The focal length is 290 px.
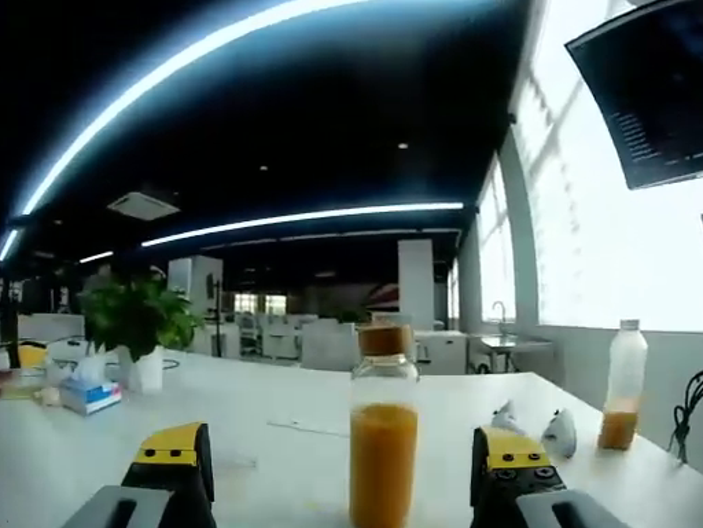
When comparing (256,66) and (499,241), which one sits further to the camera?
(499,241)

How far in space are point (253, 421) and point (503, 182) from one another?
305.8 centimetres

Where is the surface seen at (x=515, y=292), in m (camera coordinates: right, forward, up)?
(1.530, 2.403, -0.234)

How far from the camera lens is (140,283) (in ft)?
1.972

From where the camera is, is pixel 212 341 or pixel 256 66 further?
pixel 212 341

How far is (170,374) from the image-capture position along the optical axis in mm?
820

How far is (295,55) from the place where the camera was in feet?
6.313

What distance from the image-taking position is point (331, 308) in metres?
4.947

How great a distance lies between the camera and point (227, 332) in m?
4.234

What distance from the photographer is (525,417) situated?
19.13 inches

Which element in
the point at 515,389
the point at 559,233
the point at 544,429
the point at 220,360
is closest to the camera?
the point at 544,429

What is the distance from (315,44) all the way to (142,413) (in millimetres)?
2499

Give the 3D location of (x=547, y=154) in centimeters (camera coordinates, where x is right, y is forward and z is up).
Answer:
(132.0, 155.6, 77.5)

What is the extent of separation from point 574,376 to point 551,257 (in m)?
0.825

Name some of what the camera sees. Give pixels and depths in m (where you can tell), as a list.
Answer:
- white cap (629, 325)
- brown cork-like cap (385, 341): 0.245 m

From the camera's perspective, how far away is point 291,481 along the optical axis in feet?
1.006

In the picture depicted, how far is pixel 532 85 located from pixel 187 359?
2.721 m

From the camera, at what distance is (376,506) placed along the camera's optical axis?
0.211m
